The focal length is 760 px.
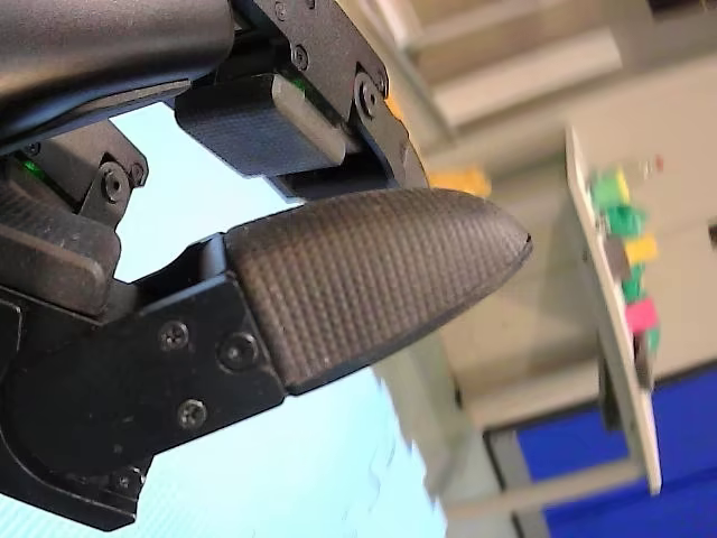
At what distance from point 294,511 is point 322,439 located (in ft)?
0.192

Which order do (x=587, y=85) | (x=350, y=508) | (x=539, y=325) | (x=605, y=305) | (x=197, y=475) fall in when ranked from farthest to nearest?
(x=539, y=325) > (x=587, y=85) > (x=605, y=305) > (x=350, y=508) > (x=197, y=475)

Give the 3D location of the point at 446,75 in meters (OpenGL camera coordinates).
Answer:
(0.367, 0.649, -2.077)

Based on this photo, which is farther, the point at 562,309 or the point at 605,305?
the point at 562,309

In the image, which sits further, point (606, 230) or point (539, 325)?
point (539, 325)

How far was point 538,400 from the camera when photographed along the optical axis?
242.0cm

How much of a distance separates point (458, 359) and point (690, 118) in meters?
1.117

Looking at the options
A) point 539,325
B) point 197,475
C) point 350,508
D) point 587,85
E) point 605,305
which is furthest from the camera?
point 539,325

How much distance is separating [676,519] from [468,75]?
1.815 m

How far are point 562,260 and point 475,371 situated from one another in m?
0.482

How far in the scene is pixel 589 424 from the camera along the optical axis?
2395 mm

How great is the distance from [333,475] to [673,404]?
7.401 ft

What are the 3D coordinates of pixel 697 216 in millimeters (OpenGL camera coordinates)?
(1166, 261, -2030)

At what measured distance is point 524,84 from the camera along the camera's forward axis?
1979mm

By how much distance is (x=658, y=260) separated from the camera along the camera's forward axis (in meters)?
2.133

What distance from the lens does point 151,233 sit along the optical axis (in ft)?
1.173

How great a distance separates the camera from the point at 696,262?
6.858ft

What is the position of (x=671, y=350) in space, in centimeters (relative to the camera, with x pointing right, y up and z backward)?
(116.2, -15.9, -223.3)

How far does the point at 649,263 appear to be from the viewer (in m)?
2.142

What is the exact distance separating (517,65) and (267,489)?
1867mm

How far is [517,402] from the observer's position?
244.8cm

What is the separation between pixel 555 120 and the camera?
201.4cm

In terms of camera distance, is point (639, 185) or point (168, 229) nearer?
point (168, 229)
